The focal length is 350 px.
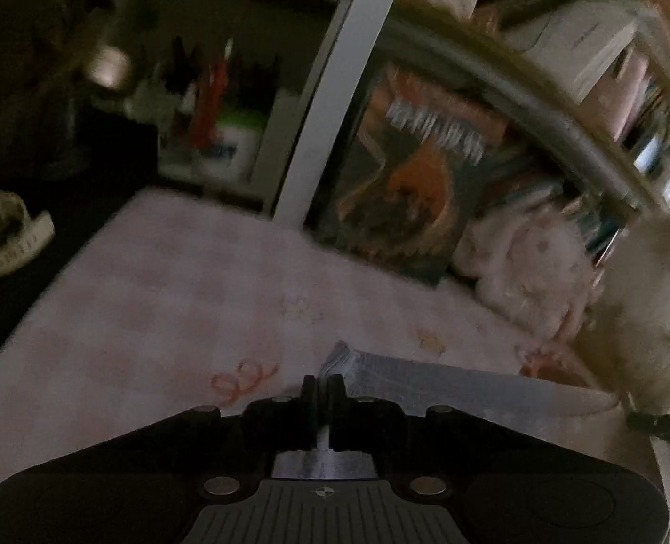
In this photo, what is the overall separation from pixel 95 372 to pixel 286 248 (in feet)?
0.68

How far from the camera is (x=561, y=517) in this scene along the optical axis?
1.56 inches

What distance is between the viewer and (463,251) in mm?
464

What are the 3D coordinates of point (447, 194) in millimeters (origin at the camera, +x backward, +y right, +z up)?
(-397, 134, 94)

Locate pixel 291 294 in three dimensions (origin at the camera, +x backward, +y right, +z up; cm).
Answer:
(-28.0, -3.5, -1.8)

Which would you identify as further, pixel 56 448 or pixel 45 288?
pixel 45 288

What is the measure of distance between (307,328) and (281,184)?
242 mm

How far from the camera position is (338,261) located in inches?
13.48

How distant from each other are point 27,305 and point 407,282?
1.122 ft

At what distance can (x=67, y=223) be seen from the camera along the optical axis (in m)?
0.22

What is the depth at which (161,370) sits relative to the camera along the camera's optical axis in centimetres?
18.3

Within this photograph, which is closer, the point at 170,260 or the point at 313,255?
the point at 170,260

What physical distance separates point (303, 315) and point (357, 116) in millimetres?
247

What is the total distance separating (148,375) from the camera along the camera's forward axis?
17.7 cm

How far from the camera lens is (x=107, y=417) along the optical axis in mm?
146

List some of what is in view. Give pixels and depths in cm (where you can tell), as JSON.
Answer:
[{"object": "pale printed sheet", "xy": [160, 303], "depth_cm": 22.3}, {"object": "bookshelf", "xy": [541, 105]}, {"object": "garment", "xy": [419, 378]}]

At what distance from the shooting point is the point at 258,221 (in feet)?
1.16

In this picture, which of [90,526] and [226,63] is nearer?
[90,526]
